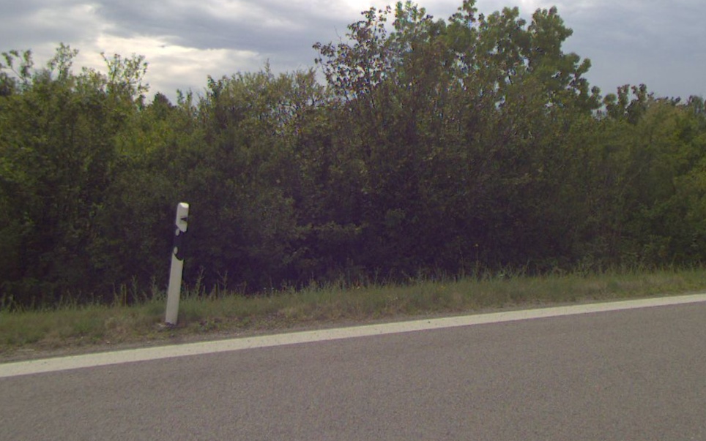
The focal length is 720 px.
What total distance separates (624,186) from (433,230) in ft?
21.3

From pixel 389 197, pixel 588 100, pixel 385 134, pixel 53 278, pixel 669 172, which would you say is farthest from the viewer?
pixel 588 100

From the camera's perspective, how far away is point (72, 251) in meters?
12.2

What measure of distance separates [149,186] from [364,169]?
12.7ft

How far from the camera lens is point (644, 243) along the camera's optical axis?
16.5m

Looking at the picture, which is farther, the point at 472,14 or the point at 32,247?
the point at 472,14

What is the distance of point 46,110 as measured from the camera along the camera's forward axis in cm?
1218

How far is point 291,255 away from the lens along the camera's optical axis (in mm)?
12846

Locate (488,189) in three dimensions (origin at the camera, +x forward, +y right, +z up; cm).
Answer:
(1380, 255, 59)

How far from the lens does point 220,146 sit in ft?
37.3

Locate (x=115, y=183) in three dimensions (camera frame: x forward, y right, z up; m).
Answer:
(11.38, -3.80, 0.57)

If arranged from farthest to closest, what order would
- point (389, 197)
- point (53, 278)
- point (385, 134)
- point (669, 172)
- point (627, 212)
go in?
point (669, 172) → point (627, 212) → point (385, 134) → point (389, 197) → point (53, 278)

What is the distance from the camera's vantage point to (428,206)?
44.6 ft

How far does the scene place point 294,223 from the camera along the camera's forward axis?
11.2 meters

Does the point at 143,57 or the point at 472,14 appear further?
the point at 472,14

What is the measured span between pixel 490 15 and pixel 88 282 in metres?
16.6

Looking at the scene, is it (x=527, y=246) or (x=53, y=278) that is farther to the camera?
(x=527, y=246)

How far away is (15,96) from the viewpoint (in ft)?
39.4

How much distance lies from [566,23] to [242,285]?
50.6 ft

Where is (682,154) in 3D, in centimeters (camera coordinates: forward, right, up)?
(1943, 870, 170)

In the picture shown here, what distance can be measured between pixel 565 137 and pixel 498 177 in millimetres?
1763

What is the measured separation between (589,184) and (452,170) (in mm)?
4902

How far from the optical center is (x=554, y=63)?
71.5 feet
